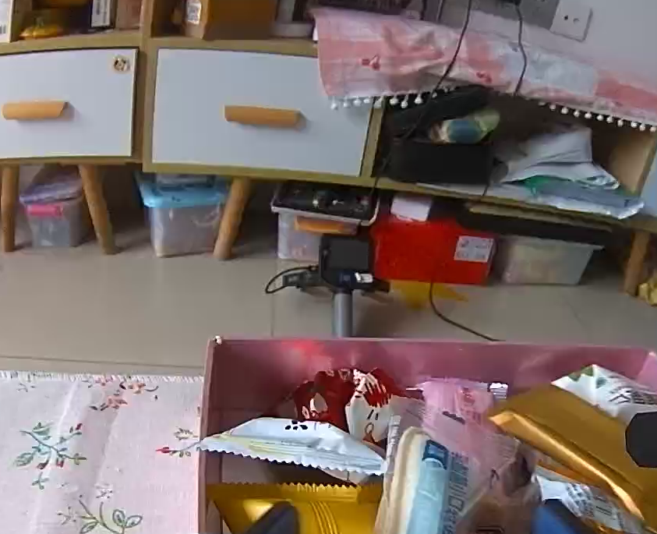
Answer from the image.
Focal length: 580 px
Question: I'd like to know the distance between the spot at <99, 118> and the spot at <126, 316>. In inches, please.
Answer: 13.2 in

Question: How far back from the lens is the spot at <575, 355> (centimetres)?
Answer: 29.9 cm

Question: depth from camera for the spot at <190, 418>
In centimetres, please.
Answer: 28.3 cm

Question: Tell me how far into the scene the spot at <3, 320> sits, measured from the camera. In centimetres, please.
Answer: 86.6 cm

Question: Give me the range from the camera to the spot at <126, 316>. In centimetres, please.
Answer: 92.5 cm

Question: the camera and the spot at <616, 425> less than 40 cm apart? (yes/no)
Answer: yes

